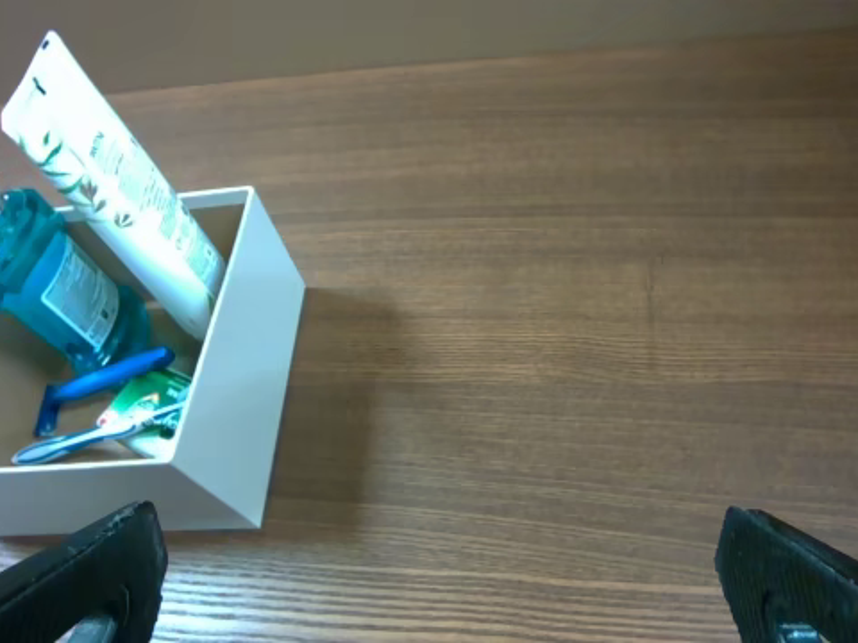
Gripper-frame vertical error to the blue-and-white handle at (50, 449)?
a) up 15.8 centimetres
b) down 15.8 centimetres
b) down 15.8 centimetres
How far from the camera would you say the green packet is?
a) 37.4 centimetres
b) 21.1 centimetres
a) 37.4 centimetres
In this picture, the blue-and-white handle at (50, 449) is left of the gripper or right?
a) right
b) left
b) left
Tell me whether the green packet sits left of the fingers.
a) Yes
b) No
a) Yes
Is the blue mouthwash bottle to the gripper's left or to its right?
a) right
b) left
b) left
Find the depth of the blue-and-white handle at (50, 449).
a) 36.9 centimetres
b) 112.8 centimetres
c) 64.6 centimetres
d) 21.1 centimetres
a) 36.9 centimetres
